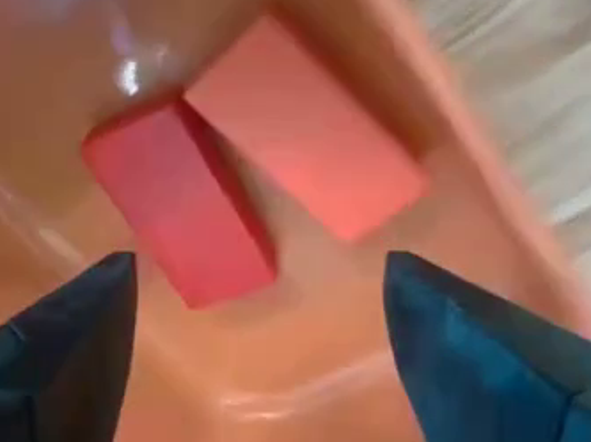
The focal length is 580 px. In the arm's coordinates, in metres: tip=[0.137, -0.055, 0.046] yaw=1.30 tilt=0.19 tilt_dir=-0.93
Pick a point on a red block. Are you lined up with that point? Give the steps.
Red block: pixel (180, 205)
Where the gripper would land: (272, 176)
Offset right in the picture ≈ -0.025 m
Offset up in the picture ≈ -0.012 m
Picture right, in the arm's axes = (cos(yaw), sin(yaw)) = (cos(1.30), sin(1.30)) = (0.267, 0.964)
Picture up, in the arm's axes = (-sin(yaw), cos(yaw)) = (-0.964, 0.267)
Move = offset right × picture right + offset up × picture up = -0.025 × (0.267, 0.964) + (-0.012) × (-0.964, 0.267) = (0.005, -0.027) m
Goal = tip + move = (0.137, -0.055) + (0.005, -0.027) = (0.142, -0.082) m
Length of the move = √(0.005² + (-0.027)²) = 0.027 m
Lined up (within 0.02 m)? 0.027 ≥ 0.02, so no
